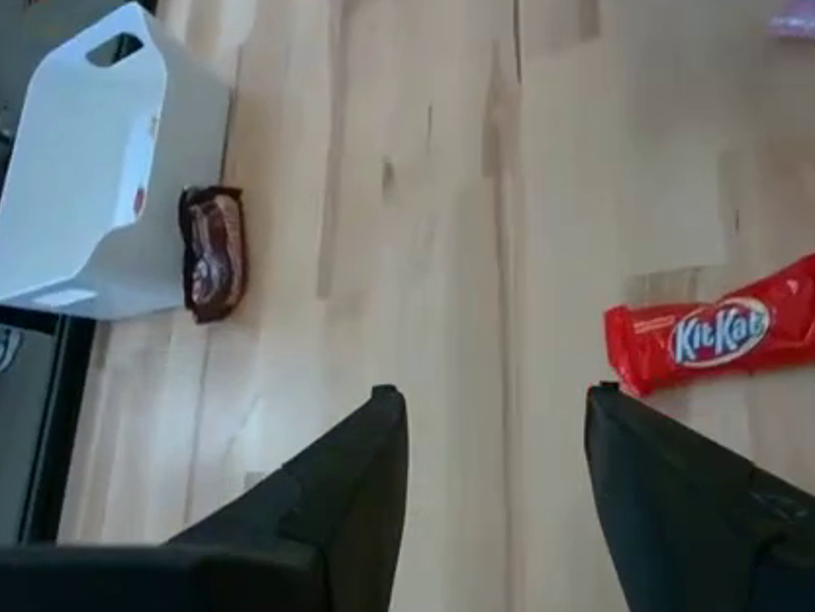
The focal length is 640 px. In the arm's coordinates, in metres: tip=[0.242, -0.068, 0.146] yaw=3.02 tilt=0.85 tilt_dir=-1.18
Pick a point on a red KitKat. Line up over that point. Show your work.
Red KitKat: pixel (739, 326)
Spot straight below the gripper: (675, 480)
Error right in the image ≈ 0.032 m
Error up in the image ≈ 0.050 m
Image right, in the arm's axes = (cos(yaw), sin(yaw)) = (cos(3.02), sin(3.02)) = (-0.993, 0.121)
Image up, in the arm's axes = (-sin(yaw), cos(yaw)) = (-0.121, -0.993)
Move = error right × image right + error up × image up = 0.032 × (-0.993, 0.121) + 0.050 × (-0.121, -0.993) = (-0.038, -0.046) m
Target = tip + move = (0.242, -0.068) + (-0.038, -0.046) = (0.204, -0.114) m
Distance to move = √((-0.038)² + (-0.046)²) = 0.060 m
Lined up to begin with (within 0.02 m)? 0.060 ≥ 0.02, so no
